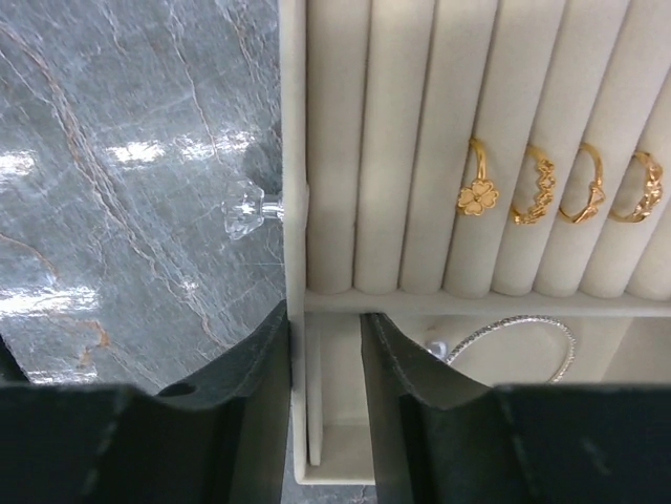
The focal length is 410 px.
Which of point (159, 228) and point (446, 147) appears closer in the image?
point (446, 147)

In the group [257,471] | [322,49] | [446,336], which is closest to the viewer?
[257,471]

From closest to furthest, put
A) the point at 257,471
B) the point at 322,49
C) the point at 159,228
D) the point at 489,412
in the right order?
the point at 489,412, the point at 257,471, the point at 322,49, the point at 159,228

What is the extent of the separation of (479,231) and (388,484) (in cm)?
7.4

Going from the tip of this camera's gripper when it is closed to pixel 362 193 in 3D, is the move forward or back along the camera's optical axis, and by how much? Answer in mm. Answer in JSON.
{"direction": "back", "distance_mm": 32}

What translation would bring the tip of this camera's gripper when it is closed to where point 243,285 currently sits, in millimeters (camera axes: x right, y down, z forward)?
(-31, -9, 1)

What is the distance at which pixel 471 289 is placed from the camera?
0.433 ft

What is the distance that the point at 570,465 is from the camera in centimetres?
3.1

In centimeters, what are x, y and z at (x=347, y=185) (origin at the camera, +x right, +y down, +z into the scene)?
(0.4, -1.9, 11.4)

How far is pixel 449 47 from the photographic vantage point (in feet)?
0.321

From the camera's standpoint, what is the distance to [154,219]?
136 mm

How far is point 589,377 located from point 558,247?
3.31 inches

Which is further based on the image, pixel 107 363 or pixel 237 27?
pixel 107 363

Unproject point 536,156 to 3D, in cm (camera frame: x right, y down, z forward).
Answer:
(5.5, -2.6, 11.0)

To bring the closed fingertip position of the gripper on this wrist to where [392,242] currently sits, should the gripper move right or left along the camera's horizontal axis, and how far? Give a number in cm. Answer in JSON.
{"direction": "right", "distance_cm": 2.0}

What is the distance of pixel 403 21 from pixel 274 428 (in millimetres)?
96

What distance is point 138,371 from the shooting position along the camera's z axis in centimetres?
17.2

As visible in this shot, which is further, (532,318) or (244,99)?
(532,318)

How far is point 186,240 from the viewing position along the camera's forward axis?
14.0cm

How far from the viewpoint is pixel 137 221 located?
0.447 feet

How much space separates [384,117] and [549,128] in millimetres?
44

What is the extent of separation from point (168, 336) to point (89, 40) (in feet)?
0.343

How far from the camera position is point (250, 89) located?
11.6 cm

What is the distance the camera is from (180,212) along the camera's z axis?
13.5 cm

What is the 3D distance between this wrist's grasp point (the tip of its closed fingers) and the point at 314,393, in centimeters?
3.3

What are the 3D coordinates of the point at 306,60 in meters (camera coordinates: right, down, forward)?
(-0.006, -0.046, 0.098)

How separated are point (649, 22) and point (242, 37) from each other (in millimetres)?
100
